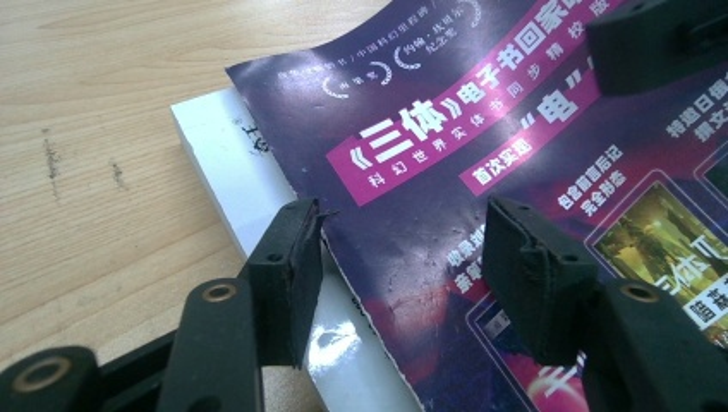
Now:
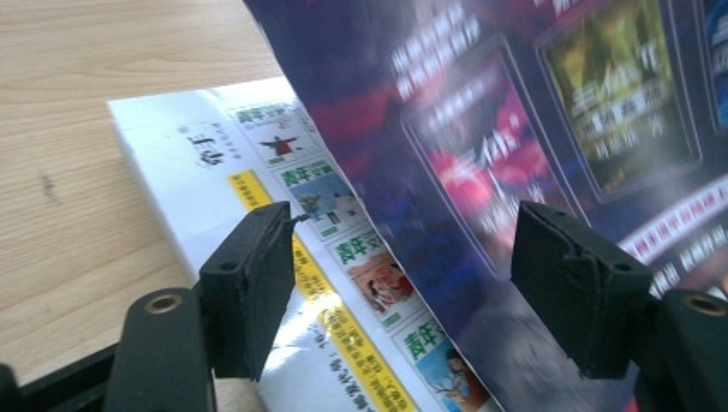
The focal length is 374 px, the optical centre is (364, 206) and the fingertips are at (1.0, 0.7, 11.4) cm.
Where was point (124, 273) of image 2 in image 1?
[184, 255]
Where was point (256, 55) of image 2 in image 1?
[306, 38]
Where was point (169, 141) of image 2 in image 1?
[223, 134]
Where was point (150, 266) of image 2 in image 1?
[207, 248]
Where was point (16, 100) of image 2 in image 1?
[90, 95]
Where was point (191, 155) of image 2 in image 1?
[244, 144]
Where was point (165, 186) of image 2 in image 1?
[221, 175]
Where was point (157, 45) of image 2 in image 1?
[211, 34]
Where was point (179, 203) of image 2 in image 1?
[233, 191]
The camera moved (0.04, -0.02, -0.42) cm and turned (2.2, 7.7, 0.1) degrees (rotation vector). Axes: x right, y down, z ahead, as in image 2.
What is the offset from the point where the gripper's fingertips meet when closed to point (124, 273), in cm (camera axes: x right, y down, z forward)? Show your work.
Same point in image 1: (184, 255)
Lens distortion: small
Corrected for the turn = (184, 255) rotated by (-2.2, -7.7, -0.1) degrees = (116, 275)
Disparity in x = 116 − 124 = -8 px, too small to triangulate
Estimated depth ≈ 12.7 cm
Right of the camera = (x − centre x) × depth ÷ focal length = (124 − 364) × 12.7 ÷ 374 = -8.1 cm
Down from the camera = (y − centre y) × depth ÷ focal length = (273 − 206) × 12.7 ÷ 374 = 2.3 cm
From the fingertips = (right, down, depth) − fingertips = (-8.1, 2.3, 12.7) − (1.0, 0.7, 11.4) = (-9.1, 1.6, 1.3) cm
Is that point where the fingertips would close? no
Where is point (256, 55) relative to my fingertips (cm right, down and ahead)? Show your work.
Same point in image 1: (306, 38)
Lens distortion: small
Corrected for the turn = (306, 38) rotated by (-2.2, -7.7, -0.1) degrees = (254, 50)
Disparity in y = 50 − 55 = -5 px, too small to triangulate
Estimated depth ≈ 21.2 cm
Right of the camera = (x − centre x) × depth ÷ focal length = (256 − 364) × 21.2 ÷ 374 = -6.1 cm
Down from the camera = (y − centre y) × depth ÷ focal length = (55 − 206) × 21.2 ÷ 374 = -8.6 cm
From the fingertips = (right, down, depth) − fingertips = (-6.1, -8.6, 21.2) − (1.0, 0.7, 11.4) = (-7.1, -9.3, 9.8) cm
Is that point where the fingertips would close? no
